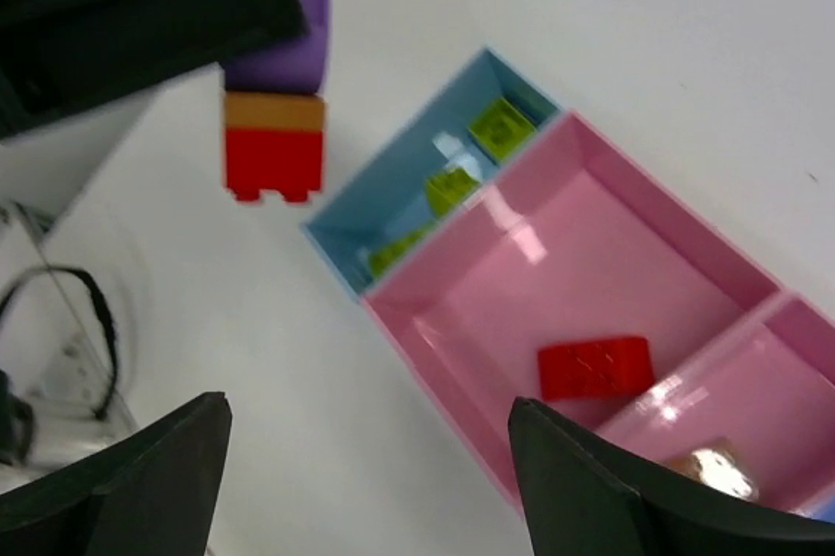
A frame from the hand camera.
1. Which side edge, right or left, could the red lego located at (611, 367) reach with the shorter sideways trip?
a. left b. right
b
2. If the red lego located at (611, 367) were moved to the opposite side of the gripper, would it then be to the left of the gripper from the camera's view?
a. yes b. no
a
